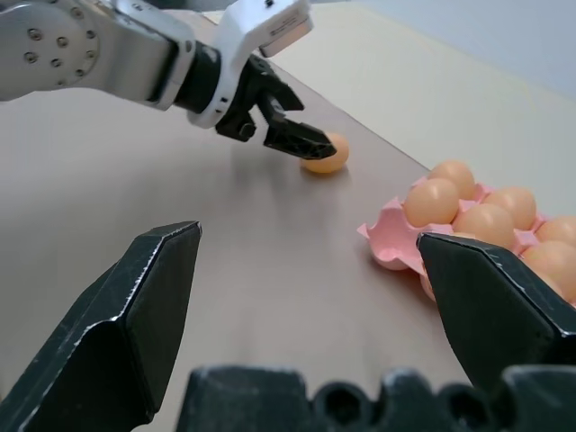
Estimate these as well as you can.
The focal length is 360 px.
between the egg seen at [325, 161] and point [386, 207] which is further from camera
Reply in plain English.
the egg seen at [325, 161]

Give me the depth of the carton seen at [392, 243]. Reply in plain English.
Roughly 27.7 centimetres from the viewpoint.

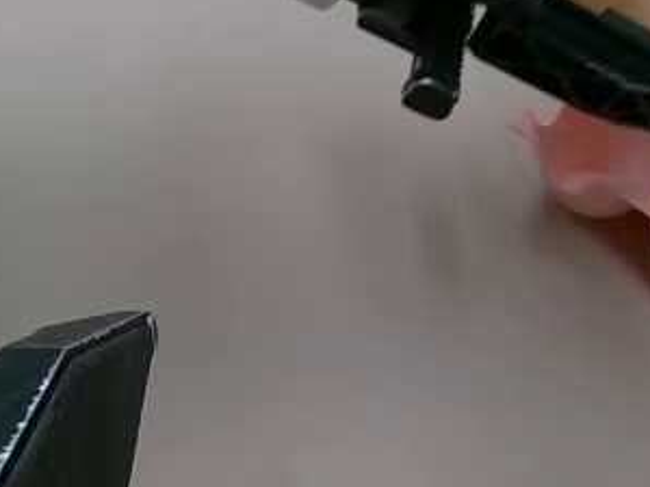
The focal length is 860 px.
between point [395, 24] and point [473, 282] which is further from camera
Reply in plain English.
point [473, 282]

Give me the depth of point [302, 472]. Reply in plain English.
Roughly 21.9 centimetres from the viewpoint.

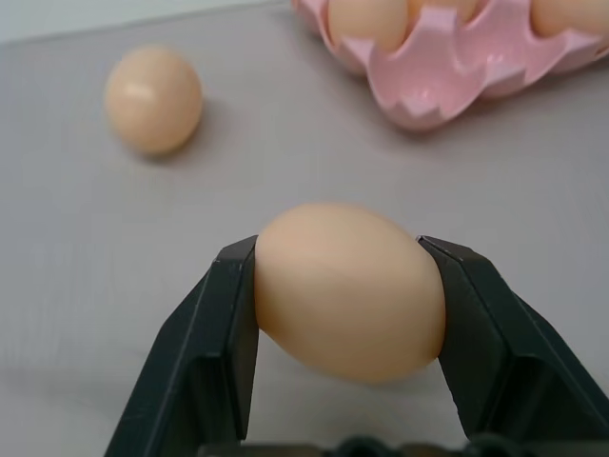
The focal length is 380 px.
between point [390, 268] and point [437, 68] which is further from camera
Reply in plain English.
point [437, 68]

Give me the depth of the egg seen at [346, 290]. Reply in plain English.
Roughly 7.6 centimetres from the viewpoint.

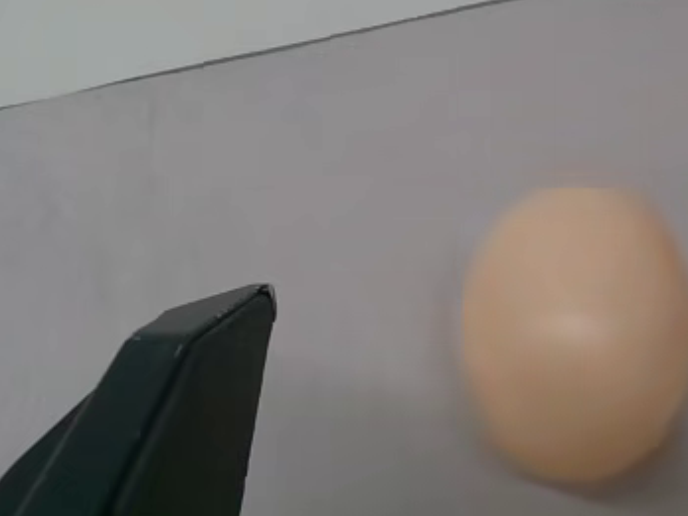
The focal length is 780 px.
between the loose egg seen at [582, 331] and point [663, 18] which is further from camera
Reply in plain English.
point [663, 18]

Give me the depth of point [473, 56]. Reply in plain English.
Roughly 19.0 centimetres from the viewpoint.

